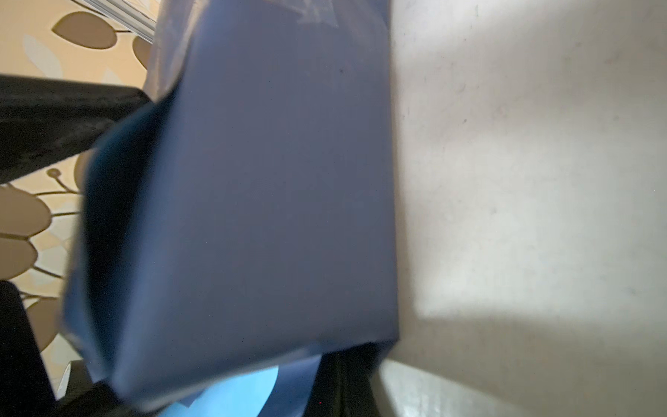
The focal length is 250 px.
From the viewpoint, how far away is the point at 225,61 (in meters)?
0.067

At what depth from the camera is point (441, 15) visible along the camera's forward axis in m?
0.100

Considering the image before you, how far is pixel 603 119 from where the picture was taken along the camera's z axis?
0.196 feet

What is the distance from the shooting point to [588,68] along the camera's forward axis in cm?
6.4

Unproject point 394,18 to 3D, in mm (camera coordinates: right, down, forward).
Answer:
(29, -84, 115)

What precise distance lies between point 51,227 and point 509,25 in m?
0.726

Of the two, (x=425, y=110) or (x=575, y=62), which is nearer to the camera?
(x=575, y=62)

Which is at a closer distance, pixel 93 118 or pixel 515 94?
pixel 515 94

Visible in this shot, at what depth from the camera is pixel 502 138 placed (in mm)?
75

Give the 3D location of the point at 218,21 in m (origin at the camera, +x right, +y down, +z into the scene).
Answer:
(-0.031, -0.047, 0.067)

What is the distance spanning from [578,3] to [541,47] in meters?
0.014

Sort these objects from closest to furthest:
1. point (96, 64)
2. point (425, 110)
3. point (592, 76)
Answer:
point (592, 76), point (425, 110), point (96, 64)

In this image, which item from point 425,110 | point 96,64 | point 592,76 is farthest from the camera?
point 96,64

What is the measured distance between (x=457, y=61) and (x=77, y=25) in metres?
0.790

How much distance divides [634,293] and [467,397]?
0.147 feet

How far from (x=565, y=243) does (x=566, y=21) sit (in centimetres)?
6.2

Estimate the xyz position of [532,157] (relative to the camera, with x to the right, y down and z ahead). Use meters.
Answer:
(0.056, -0.013, 0.068)

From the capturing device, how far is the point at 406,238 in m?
0.091

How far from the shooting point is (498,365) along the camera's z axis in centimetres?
6.5

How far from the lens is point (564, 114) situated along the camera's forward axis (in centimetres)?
6.5

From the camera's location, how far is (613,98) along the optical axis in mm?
59

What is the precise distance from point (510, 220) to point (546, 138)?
0.023 m

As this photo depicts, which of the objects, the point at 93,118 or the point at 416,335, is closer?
the point at 416,335
